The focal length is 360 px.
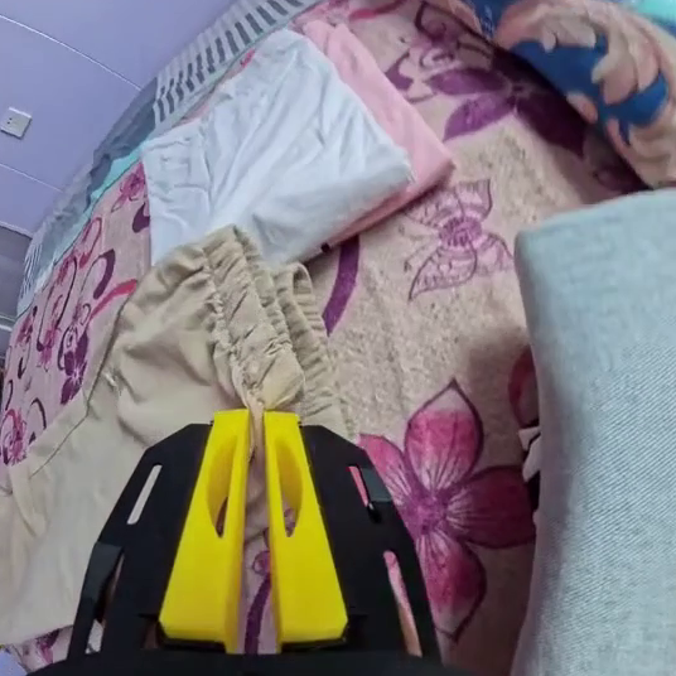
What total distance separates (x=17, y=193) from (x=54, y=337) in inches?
41.40

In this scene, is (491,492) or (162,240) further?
(162,240)

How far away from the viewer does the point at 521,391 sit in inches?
7.21

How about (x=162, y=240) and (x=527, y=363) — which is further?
(x=162, y=240)

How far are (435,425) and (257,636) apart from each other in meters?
0.192

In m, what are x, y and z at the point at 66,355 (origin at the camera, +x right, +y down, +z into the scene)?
(-0.498, 0.009, 0.535)

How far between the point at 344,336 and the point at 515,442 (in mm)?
131

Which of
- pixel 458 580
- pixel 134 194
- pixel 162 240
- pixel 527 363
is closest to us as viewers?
pixel 458 580

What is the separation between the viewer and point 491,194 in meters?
0.234

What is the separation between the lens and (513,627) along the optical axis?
0.434 feet

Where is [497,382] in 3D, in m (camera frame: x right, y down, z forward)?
(0.090, 0.021, 0.192)

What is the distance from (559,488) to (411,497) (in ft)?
0.328

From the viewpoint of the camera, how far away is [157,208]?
0.410 m

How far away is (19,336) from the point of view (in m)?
0.861

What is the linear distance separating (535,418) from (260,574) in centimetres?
20.5

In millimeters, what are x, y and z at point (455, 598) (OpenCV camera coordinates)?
(70, 129, 151)

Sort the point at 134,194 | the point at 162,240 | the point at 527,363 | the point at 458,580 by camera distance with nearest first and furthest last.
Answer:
the point at 458,580 < the point at 527,363 < the point at 162,240 < the point at 134,194

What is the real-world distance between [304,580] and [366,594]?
13 mm

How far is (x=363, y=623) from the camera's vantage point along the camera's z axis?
52 mm

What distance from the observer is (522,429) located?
6.87 inches

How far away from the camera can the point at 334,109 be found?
0.294m

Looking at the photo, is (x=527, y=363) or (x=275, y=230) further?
(x=275, y=230)

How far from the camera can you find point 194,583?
5.4cm
